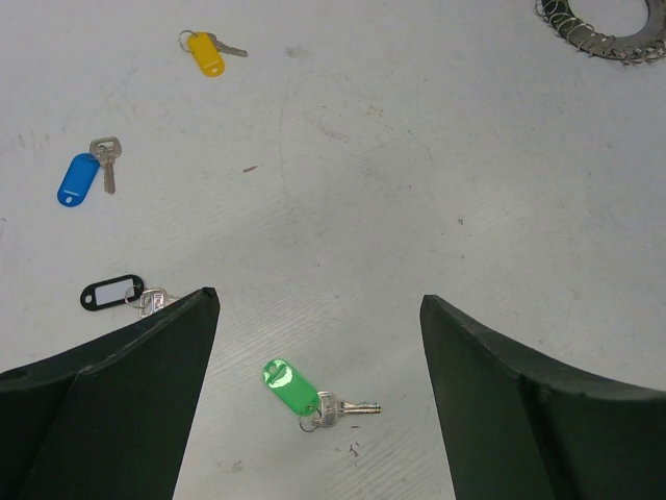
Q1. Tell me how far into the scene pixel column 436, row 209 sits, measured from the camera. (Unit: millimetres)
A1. 349 millimetres or so.

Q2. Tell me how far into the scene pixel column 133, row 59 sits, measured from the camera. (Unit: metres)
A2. The camera is 0.38 metres from pixel column 133, row 59.

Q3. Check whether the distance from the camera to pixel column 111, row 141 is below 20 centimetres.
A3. No.

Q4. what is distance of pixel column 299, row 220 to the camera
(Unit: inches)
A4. I'd estimate 13 inches.

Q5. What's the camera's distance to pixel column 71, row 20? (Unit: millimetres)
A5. Roughly 385 millimetres from the viewpoint.

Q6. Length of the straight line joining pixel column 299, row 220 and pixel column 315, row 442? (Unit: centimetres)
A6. My estimate is 17 centimetres.

